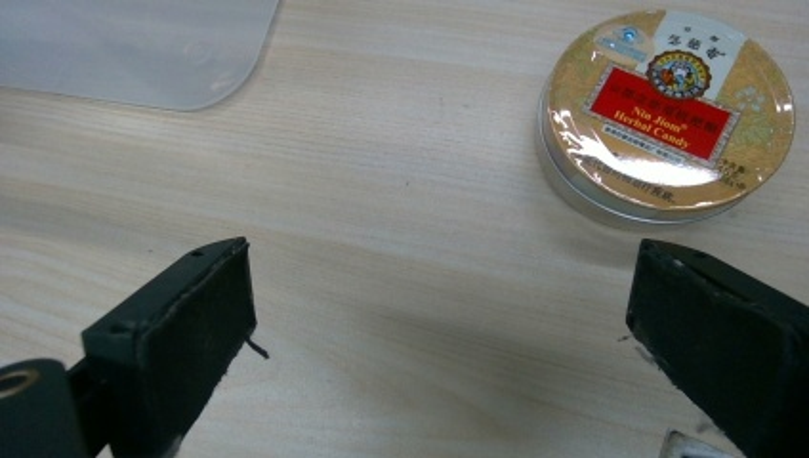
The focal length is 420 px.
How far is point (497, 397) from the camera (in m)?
0.13
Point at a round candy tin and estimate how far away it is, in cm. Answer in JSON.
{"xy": [666, 109], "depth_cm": 12.5}
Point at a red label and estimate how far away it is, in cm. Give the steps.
Pixel: (685, 124)
Endpoints: (601, 89), (721, 138)
Span in pixels = sqrt((721 - 601)**2 + (138 - 89)**2) = 130 px
Actual span ~ 3.7 cm
Distance from the camera = focal length * actual span / span in pixels = 420 * 3.7 / 130 = 12.0 cm
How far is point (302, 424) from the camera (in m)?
0.14
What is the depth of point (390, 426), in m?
0.13
